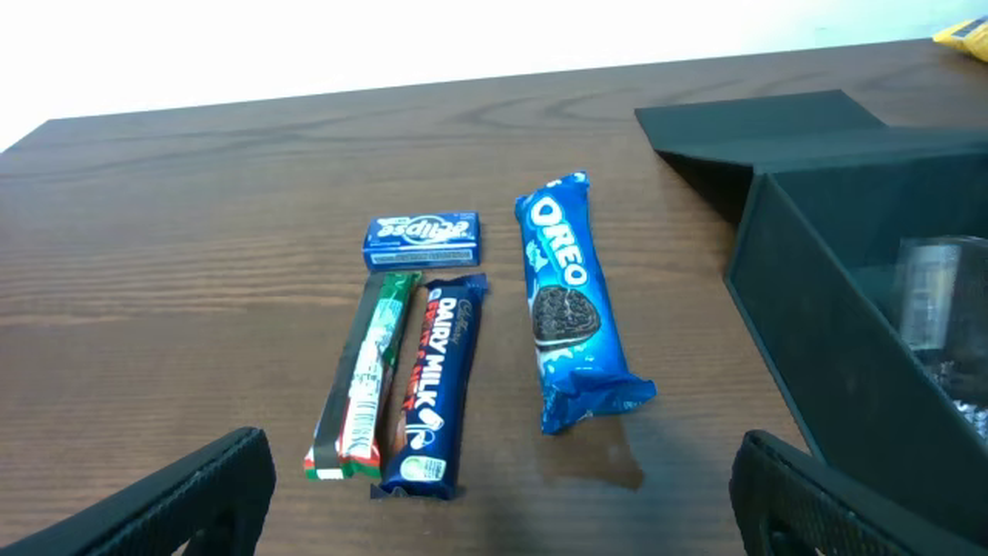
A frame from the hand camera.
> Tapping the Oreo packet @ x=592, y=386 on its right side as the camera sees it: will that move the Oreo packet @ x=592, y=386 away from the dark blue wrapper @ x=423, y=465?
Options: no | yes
no
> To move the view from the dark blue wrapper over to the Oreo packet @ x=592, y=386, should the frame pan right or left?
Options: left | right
right
